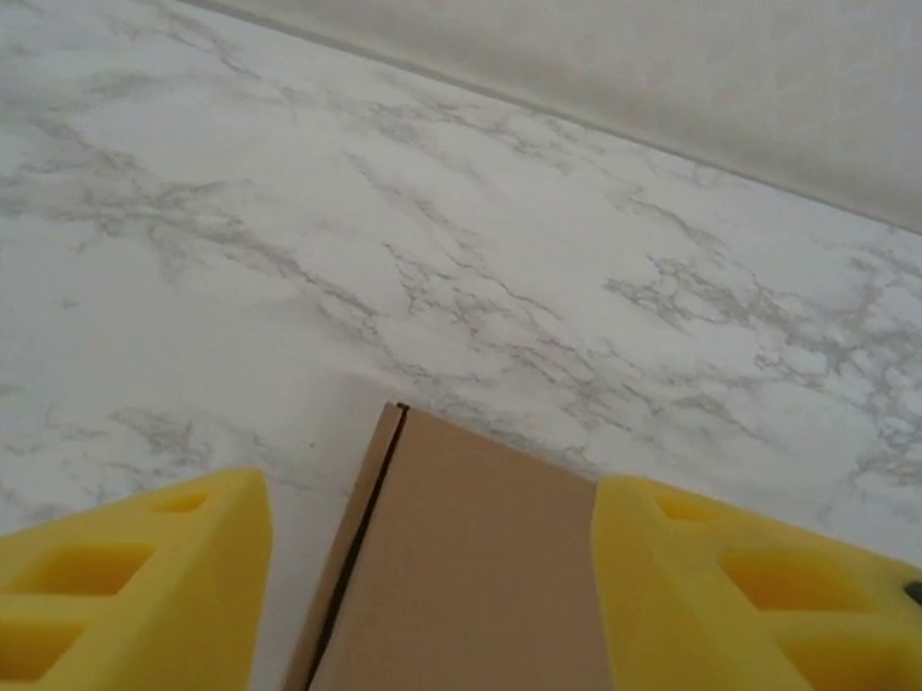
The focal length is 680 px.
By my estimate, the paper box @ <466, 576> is 317 mm from the camera.
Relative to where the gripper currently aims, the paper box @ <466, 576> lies 14 mm right and 198 mm down.
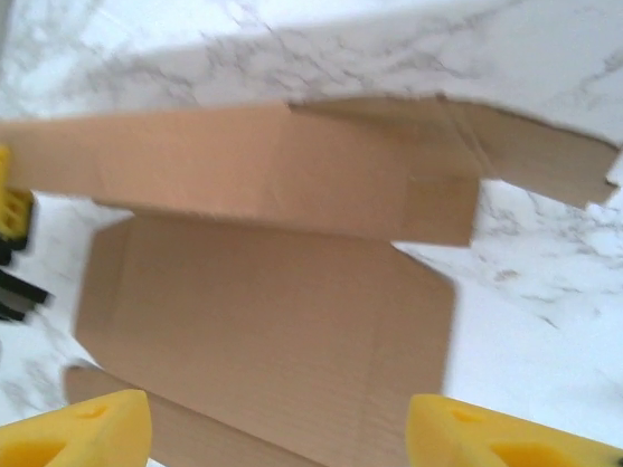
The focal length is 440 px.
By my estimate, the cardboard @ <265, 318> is 350 mm from the camera.
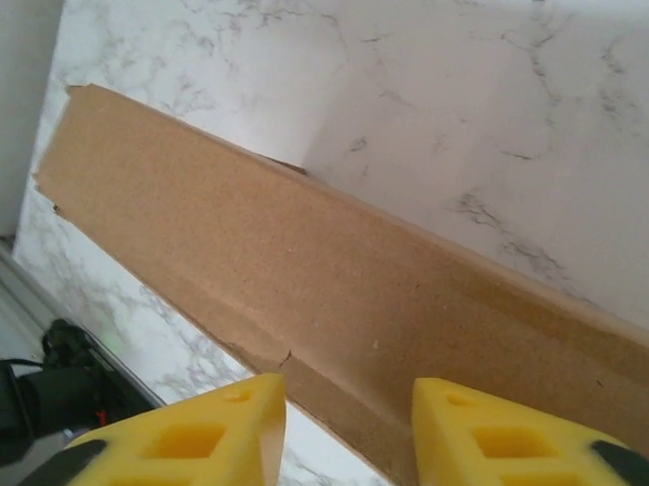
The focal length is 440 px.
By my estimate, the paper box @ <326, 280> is 114 mm from the camera.
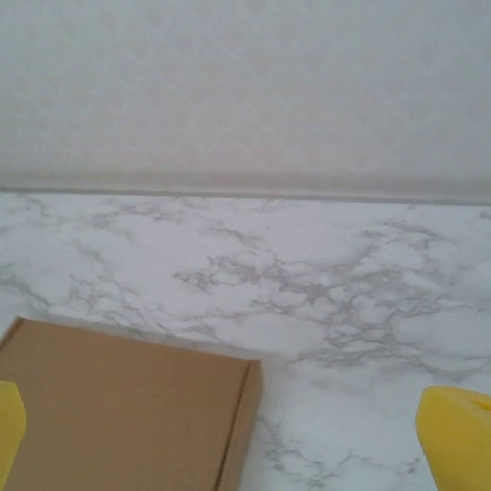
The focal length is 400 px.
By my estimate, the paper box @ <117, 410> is 363 mm from the camera.
